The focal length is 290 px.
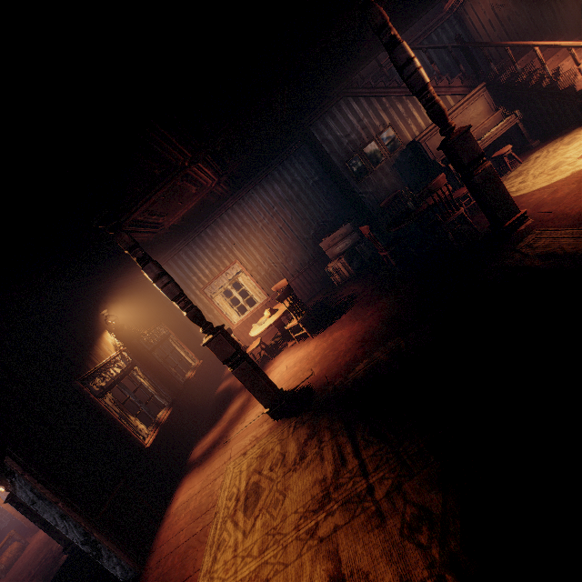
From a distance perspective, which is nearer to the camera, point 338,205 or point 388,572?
point 388,572

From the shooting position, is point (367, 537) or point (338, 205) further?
point (338, 205)

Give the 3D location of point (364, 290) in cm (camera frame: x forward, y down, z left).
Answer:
(658, -1, -165)

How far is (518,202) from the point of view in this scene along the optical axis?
494cm

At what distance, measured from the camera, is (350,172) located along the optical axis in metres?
7.54

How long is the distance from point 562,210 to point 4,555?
805 inches

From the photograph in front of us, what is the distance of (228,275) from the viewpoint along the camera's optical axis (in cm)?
916

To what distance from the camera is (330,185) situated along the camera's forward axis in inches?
348

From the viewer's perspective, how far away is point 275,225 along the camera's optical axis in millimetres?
9000

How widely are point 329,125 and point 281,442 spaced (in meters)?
7.19

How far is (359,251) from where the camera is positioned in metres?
8.00

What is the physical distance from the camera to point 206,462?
497cm

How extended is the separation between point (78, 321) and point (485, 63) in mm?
12381

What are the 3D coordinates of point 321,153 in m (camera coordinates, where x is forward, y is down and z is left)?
(7.93, -3.76, -0.83)

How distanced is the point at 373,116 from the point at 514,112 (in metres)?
3.07

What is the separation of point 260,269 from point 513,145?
24.0ft

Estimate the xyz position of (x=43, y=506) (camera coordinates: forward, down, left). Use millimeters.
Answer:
(3508, 2592, 2987)

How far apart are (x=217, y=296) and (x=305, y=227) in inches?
139

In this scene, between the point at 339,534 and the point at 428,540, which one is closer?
the point at 428,540

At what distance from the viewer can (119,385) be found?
5570 millimetres

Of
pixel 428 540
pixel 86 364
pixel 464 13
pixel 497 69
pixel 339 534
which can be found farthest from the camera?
pixel 464 13

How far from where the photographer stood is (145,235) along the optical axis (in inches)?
241

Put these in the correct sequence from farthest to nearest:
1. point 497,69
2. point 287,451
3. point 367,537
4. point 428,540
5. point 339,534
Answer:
point 497,69
point 287,451
point 339,534
point 367,537
point 428,540
